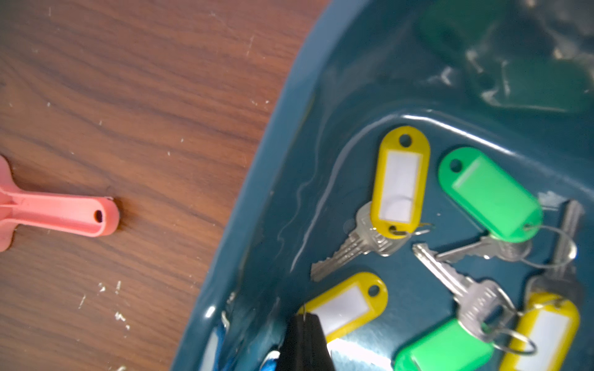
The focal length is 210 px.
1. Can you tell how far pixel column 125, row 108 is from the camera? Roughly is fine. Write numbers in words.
Eleven centimetres
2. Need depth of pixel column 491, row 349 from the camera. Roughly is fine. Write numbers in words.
Ten centimetres
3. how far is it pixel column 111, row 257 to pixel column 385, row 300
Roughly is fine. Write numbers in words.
Fifteen centimetres
